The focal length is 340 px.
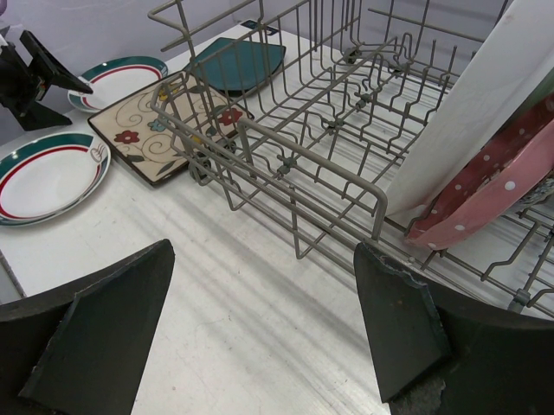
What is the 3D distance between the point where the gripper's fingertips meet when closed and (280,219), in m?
0.30

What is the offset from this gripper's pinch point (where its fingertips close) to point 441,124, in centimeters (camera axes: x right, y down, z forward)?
(11.7, -7.5, 7.6)

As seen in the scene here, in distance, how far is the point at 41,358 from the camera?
0.209 ft

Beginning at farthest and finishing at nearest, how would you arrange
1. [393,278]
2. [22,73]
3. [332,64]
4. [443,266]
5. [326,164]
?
[332,64] → [22,73] → [443,266] → [326,164] → [393,278]

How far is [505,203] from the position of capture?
24.8 cm

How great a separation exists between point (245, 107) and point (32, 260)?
387 millimetres

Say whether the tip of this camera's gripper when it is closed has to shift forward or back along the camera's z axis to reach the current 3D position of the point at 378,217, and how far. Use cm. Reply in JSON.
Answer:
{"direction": "forward", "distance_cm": 7.2}

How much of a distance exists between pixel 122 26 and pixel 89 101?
183mm

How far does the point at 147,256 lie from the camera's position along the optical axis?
12.0 cm

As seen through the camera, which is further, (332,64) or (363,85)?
(332,64)

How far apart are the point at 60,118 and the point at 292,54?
1.552 ft

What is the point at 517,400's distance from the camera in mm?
58

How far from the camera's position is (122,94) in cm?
67.6

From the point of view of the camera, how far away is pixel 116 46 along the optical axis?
0.72 m

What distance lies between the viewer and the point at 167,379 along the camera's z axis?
0.34 metres

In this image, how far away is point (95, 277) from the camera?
9.8 centimetres

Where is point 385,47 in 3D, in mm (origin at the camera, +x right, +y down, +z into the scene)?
(201, -308, 624)

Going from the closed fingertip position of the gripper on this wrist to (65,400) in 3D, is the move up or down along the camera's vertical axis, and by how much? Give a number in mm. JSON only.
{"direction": "down", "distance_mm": 26}

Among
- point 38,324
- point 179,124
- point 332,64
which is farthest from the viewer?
point 332,64

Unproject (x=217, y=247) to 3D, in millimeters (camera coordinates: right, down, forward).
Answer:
(-76, 45, 436)

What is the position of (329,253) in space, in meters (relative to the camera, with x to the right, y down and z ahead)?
(0.060, 0.048, 0.393)

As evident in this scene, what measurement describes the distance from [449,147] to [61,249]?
0.48 meters

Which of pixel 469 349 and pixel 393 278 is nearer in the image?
pixel 469 349

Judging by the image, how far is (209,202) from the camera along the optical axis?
1.590ft

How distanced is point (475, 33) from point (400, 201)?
1.272 feet

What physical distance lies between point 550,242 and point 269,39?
26.64 inches

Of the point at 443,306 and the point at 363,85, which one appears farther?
the point at 363,85
